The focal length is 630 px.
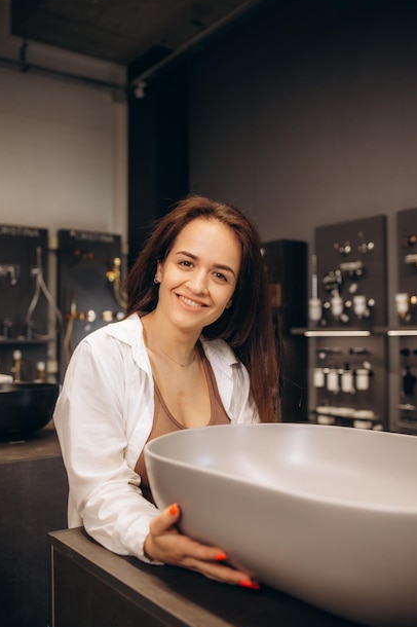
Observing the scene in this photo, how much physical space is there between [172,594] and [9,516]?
111cm

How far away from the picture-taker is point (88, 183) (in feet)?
22.9

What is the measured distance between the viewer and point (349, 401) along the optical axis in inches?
187

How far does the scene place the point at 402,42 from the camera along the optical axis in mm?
4629

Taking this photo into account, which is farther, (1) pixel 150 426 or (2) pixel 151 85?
(2) pixel 151 85

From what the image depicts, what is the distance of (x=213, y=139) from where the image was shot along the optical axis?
6503 millimetres

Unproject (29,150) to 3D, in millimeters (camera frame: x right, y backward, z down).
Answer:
(-1877, -6566, -1705)

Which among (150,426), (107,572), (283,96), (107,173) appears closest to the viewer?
(107,572)

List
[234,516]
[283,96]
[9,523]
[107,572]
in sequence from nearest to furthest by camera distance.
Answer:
[234,516] < [107,572] < [9,523] < [283,96]

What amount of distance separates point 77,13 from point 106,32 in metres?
0.45

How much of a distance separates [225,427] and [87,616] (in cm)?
38

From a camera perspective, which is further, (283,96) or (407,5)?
(283,96)

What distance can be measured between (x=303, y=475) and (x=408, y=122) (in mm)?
4050

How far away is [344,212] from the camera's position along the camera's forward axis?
5026 millimetres

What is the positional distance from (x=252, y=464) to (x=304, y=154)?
4.64 metres

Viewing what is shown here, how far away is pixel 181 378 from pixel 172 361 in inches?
1.9

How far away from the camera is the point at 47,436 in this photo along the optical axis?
85.1 inches

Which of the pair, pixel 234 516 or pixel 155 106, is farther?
pixel 155 106

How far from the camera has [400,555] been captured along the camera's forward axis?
61 centimetres

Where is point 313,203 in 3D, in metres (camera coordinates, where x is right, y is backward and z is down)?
(0.89, -5.30, -0.94)

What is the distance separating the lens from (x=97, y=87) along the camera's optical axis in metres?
7.06

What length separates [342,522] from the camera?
626mm

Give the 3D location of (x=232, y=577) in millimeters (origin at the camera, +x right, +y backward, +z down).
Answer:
(31, -811, 341)
